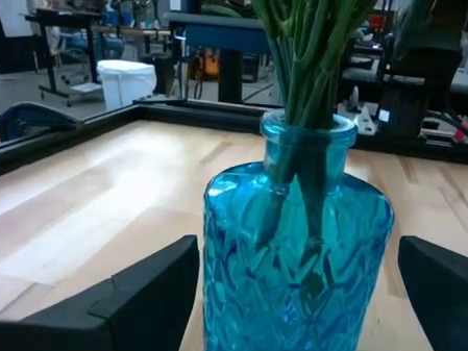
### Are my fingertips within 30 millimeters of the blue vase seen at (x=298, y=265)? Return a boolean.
true

